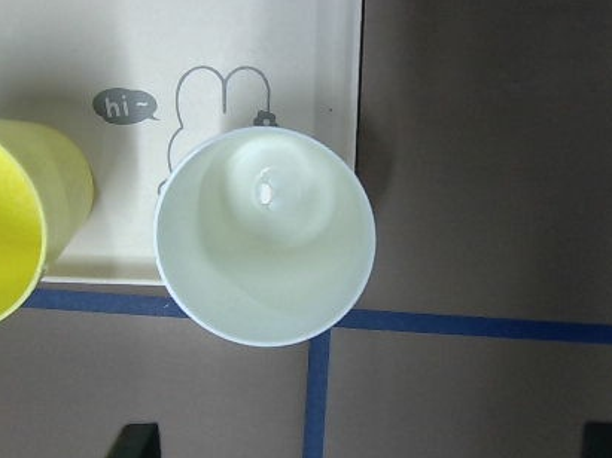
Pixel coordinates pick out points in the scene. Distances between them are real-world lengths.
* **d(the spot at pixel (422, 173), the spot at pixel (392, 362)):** 0.095 metres
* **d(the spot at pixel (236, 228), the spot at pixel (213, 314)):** 0.077 metres
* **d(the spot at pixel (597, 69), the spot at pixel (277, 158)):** 0.148 metres
